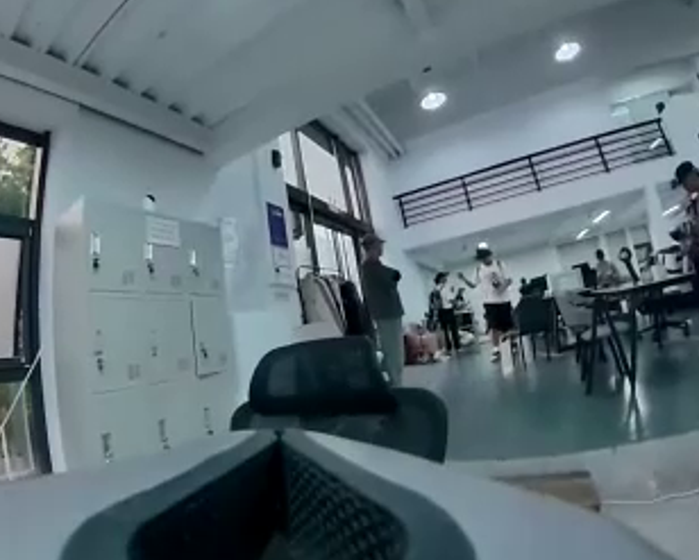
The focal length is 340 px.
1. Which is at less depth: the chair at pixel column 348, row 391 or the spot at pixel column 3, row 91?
chair at pixel column 348, row 391
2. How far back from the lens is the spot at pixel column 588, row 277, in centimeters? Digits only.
433.6
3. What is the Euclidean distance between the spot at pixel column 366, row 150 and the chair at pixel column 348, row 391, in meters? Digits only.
5.338
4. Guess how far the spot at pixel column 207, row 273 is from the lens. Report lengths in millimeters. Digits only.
1866
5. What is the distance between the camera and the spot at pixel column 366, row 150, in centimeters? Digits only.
549.2
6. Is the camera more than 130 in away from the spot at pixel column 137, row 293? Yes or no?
No
